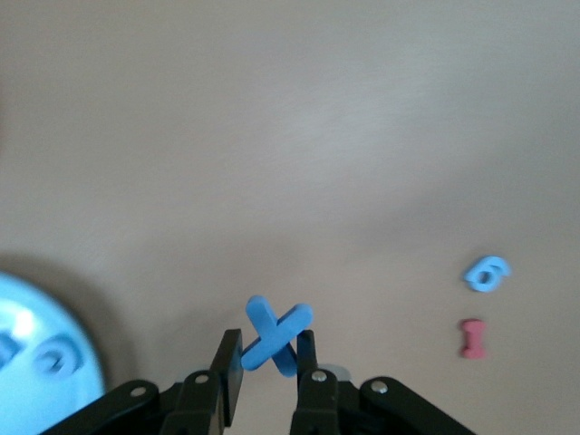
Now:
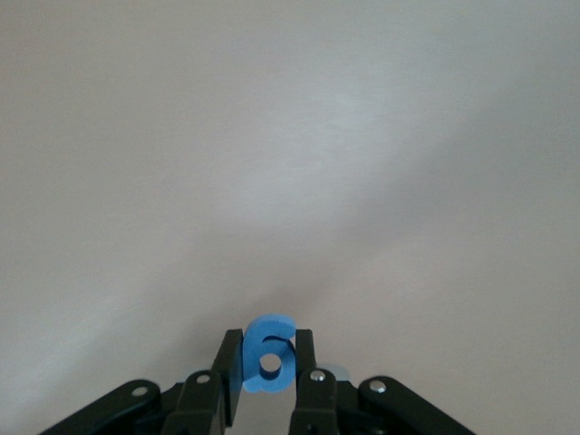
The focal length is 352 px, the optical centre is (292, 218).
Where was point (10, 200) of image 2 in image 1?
[168, 71]
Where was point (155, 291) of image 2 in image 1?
[286, 185]
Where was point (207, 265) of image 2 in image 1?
[339, 170]
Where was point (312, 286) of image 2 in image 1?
[427, 209]
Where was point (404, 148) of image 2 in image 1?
[531, 101]
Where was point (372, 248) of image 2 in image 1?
[486, 185]
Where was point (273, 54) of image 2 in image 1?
out of view
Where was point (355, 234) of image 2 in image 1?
[474, 169]
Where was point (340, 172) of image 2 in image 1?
[472, 111]
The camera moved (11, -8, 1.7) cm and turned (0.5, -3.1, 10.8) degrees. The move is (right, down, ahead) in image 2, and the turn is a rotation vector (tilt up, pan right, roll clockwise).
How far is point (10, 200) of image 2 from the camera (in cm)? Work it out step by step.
Match in image 1: (168, 71)
Lens distortion: small
Without the rotation = (168, 71) rotated by (-0.5, 3.1, -10.8) degrees = (165, 101)
Disparity in x = 165 − 10 = 155 px
Pixels from centre = 165 − 292 = -127 px
Depth = (focal length × move right − pixels from centre × move ahead) / disparity = (352 × 11 − (-127) × 1.7) / 155 = (3872 − (-215.9)) / 155 = 4087.9 / 155 = 26.4 cm
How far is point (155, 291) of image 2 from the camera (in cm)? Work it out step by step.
Match in image 1: (286, 185)
Lens distortion: small
Without the rotation = (286, 185) rotated by (-0.5, 3.1, -10.8) degrees = (299, 188)
Disparity in x = 299 − 155 = 144 px
Pixels from centre = 299 − 292 = 7 px
Depth = (focal length × move right − pixels from centre × move ahead) / disparity = (352 × 11 − 7 × 1.7) / 144 = (3872 − 11.9) / 144 = 3860.1 / 144 = 26.8 cm
